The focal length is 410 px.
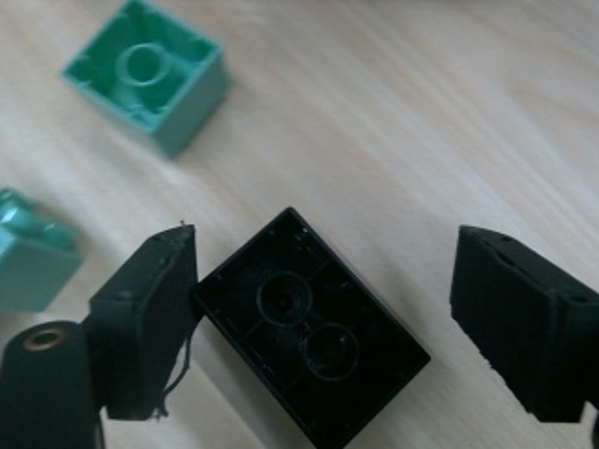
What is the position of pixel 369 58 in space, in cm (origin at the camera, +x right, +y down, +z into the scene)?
(2.3, -5.6, 13.7)

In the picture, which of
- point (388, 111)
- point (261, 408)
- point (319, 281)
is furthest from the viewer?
point (388, 111)

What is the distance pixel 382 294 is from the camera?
11.9cm

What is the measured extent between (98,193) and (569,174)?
0.147 meters

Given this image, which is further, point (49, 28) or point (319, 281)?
point (49, 28)

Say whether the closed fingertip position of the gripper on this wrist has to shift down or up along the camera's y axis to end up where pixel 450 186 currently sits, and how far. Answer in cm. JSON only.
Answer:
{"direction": "up", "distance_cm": 1.8}

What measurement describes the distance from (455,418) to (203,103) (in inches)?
4.46

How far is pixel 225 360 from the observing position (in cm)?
11.3

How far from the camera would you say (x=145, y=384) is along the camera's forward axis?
0.211ft

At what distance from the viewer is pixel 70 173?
0.124m

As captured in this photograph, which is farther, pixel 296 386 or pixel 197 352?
pixel 197 352

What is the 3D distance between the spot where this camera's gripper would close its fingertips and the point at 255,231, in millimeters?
22

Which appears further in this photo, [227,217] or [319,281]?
[227,217]

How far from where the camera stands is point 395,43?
139 millimetres

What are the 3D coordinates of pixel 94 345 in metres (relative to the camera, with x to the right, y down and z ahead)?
(-0.032, 0.019, 0.062)

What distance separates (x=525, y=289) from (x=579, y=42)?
4.63 inches

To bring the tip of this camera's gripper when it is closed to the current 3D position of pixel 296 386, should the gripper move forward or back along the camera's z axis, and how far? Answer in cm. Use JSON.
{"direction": "back", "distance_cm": 2.3}

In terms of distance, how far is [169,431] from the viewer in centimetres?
10.8

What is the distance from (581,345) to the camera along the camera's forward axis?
6.4 cm

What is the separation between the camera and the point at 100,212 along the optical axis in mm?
121

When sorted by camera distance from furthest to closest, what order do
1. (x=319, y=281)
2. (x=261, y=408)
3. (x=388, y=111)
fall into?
(x=388, y=111) > (x=261, y=408) > (x=319, y=281)

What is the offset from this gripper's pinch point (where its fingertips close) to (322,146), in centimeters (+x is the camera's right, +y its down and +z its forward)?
(0.1, -3.1, 1.6)

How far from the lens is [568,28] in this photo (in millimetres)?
143

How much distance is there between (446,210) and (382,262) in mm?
26

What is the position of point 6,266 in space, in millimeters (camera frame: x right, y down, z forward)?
(-66, 9, 89)

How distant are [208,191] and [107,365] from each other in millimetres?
69
